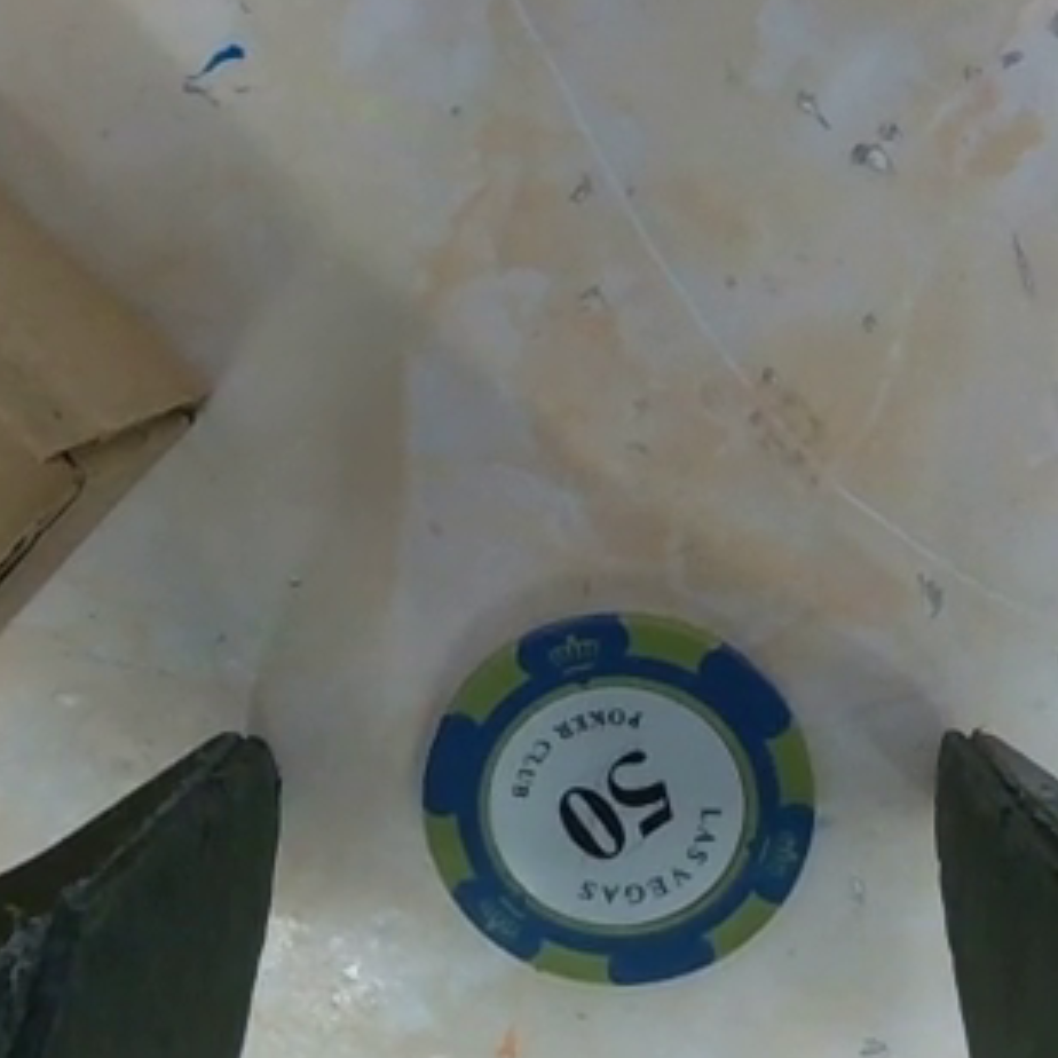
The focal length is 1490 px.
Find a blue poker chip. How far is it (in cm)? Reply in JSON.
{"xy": [620, 778], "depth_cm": 15.3}
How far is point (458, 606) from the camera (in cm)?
15.0
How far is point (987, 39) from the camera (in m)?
0.135
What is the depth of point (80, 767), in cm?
15.5
